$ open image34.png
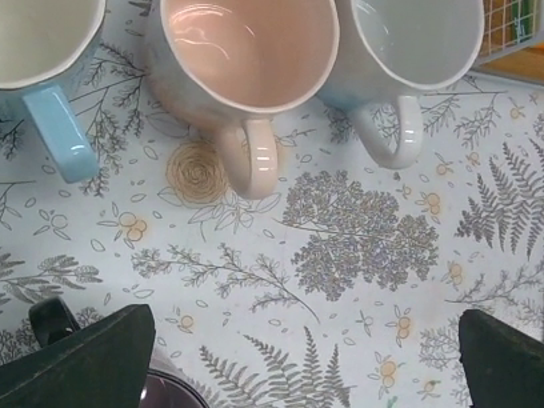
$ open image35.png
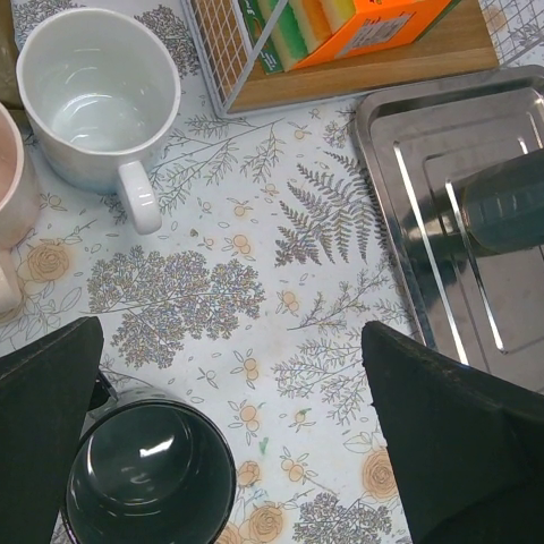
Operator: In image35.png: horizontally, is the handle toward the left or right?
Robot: left
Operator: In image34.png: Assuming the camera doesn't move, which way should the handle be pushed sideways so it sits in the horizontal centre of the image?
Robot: right
